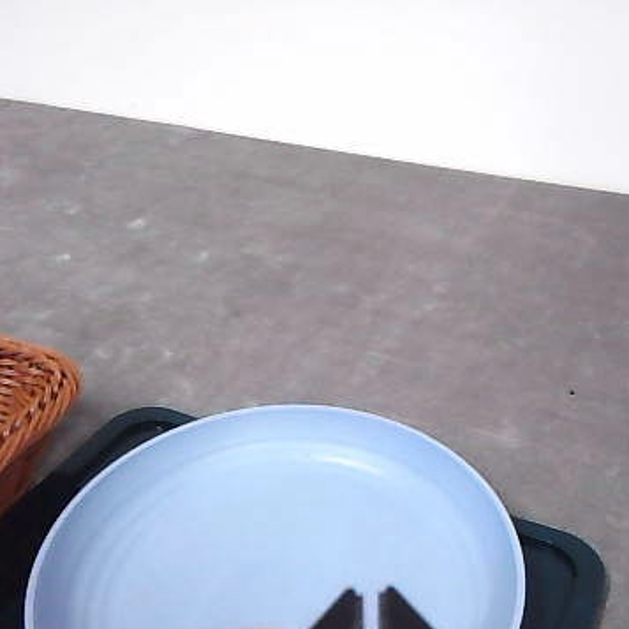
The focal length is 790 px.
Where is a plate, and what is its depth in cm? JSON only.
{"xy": [236, 520], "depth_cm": 37.3}
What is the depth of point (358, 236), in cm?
61.6
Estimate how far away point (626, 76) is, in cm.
61.8
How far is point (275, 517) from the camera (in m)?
0.375
